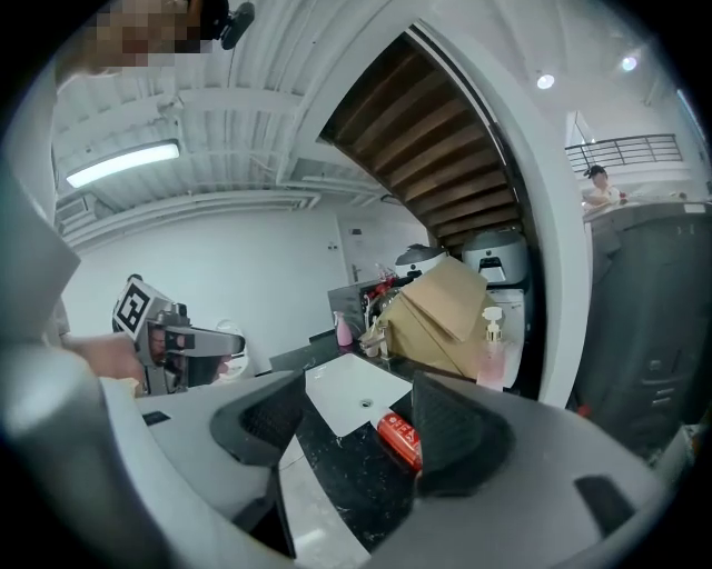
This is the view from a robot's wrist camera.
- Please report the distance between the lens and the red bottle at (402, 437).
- Estimated at 262 mm.
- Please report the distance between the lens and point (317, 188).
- Estimated at 2402 mm.
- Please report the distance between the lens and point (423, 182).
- Estimated at 1779 mm.
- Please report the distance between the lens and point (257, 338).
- Estimated at 2176 mm.
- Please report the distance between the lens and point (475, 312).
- Estimated at 537 mm.
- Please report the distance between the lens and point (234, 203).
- Estimated at 1869 mm.
